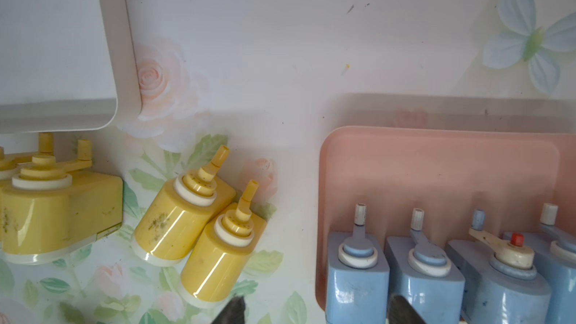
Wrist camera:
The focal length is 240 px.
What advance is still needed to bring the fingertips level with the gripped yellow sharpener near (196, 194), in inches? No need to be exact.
roughly 4 in
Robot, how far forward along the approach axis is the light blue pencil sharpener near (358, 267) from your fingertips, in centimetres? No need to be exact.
roughly 9 cm
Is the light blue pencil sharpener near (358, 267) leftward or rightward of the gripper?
right
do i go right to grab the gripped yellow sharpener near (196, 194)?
no
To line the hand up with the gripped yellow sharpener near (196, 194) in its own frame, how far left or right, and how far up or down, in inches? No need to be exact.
4 in to the left, 1 in down
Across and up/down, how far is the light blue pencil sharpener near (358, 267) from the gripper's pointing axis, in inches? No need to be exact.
1 in to the right, 3 in down
